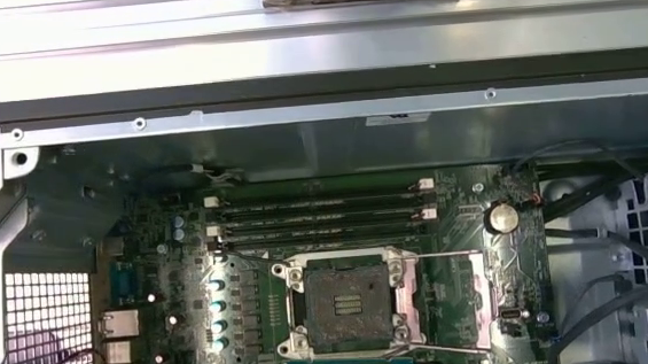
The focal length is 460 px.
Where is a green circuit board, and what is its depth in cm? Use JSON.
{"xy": [203, 248], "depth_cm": 32.4}
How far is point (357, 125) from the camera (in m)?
0.223
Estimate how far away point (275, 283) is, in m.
0.321
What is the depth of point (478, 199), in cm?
32.2
